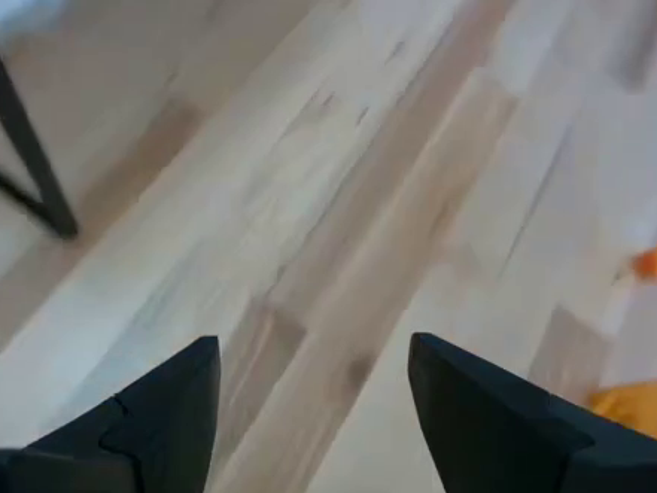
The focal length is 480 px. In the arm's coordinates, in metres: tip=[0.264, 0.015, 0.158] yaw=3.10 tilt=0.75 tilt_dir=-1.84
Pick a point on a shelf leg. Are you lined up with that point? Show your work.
Shelf leg: at (11, 121)
Going straight down, the gripper lands at: (225, 419)
Offset right in the picture ≈ -0.096 m
Offset up in the picture ≈ 0.093 m
Picture right, in the arm's axes = (cos(yaw), sin(yaw)) = (cos(3.10), sin(3.10)) = (-0.999, 0.042)
Picture up, in the arm's axes = (-sin(yaw), cos(yaw)) = (-0.042, -0.999)
Move = offset right · picture right + offset up · picture up = -0.096 · (-0.999, 0.042) + 0.093 · (-0.042, -0.999) = (0.092, -0.097) m
New position = tip + move = (0.264, 0.015) + (0.092, -0.097) = (0.356, -0.082) m
Length of the move = √(0.092² + (-0.097)²) = 0.134 m
Lined up (within 0.02 m)? 0.134 ≥ 0.02, so no
